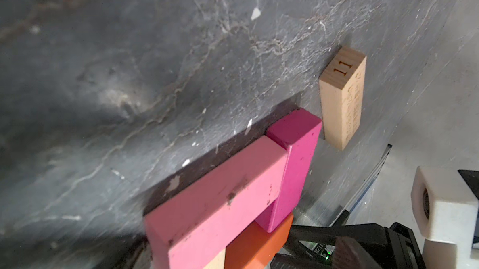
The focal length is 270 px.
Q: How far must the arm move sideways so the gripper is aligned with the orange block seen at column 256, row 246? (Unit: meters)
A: right by 0.007 m
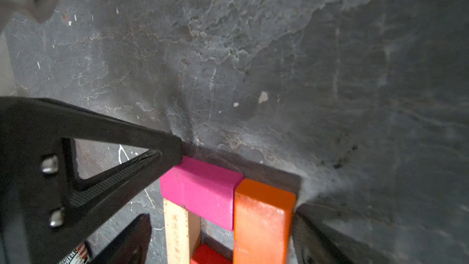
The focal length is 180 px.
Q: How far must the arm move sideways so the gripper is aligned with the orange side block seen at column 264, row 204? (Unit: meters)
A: right by 0.019 m
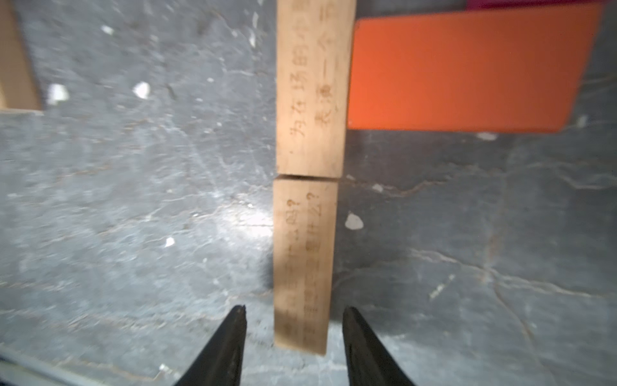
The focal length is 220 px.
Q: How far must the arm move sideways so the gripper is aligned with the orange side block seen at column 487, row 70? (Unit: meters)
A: right by 0.053 m
